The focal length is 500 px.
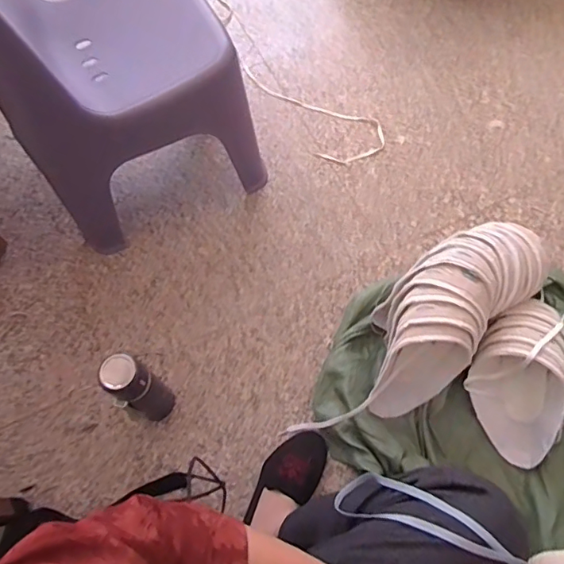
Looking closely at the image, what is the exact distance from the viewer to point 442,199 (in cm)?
112.2

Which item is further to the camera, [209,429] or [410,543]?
[209,429]

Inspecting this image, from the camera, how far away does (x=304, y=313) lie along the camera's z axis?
1012mm

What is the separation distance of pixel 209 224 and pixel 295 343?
1.059 ft

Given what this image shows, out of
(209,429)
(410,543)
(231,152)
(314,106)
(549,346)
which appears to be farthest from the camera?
(314,106)

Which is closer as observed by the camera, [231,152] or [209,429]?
[209,429]

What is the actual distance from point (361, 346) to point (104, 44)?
0.72m

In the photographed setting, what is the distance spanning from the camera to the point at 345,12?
4.481ft

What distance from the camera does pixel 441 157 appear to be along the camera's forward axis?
1.16 metres

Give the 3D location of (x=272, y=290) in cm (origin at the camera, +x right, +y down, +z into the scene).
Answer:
(-1.9, 1.7, 102.9)

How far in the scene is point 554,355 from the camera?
32.44 inches

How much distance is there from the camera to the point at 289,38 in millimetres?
1327

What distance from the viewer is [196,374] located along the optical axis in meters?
0.96

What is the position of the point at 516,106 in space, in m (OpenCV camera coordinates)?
(0.571, -0.428, 1.225)

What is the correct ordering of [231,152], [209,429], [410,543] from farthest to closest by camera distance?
[231,152] → [209,429] → [410,543]

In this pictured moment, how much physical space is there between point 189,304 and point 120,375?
0.32 meters

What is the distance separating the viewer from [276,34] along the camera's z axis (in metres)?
1.33

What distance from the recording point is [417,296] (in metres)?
0.83

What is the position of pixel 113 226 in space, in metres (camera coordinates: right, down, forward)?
(-0.330, -0.108, 0.985)

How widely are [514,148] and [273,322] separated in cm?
70.4

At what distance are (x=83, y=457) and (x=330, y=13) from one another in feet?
4.08

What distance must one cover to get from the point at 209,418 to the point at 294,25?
3.442 feet
